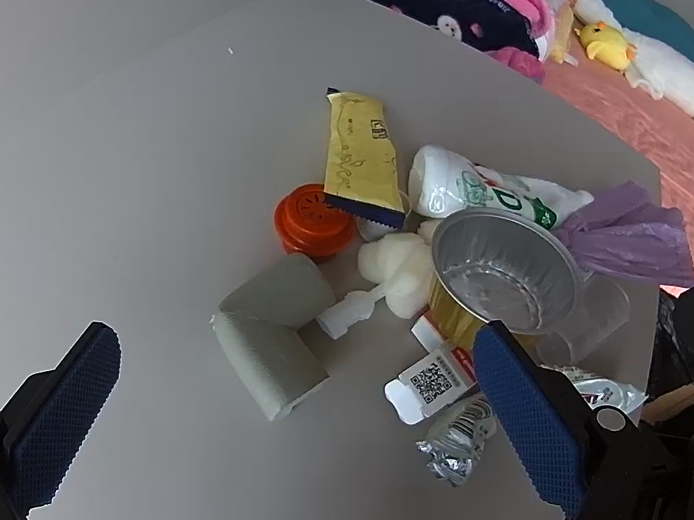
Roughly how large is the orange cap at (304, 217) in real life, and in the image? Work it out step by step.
Real size ≈ 4.0 cm
Edges: (285, 197), (337, 252)
Size in the image = √((337 − 285)² + (252 − 197)²) = 76 px
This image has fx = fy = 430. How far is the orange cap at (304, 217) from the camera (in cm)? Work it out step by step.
Depth = focal length × real size ÷ size in the image = 430 × 4.0 ÷ 76 = 22.6 cm
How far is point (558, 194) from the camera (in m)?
0.25
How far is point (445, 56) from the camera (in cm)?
41.0
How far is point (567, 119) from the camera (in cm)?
37.5
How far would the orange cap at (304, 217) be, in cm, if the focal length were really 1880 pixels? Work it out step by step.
Depth = focal length × real size ÷ size in the image = 1880 × 4.0 ÷ 76 = 98.9 cm
